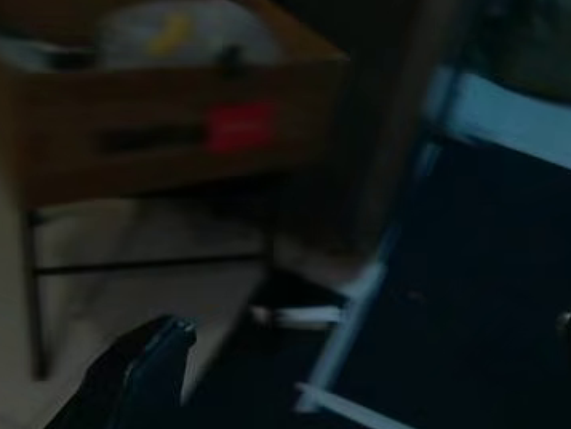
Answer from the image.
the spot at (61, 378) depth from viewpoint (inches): 42.6
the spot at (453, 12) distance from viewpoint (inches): 43.5
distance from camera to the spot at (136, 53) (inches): 30.9
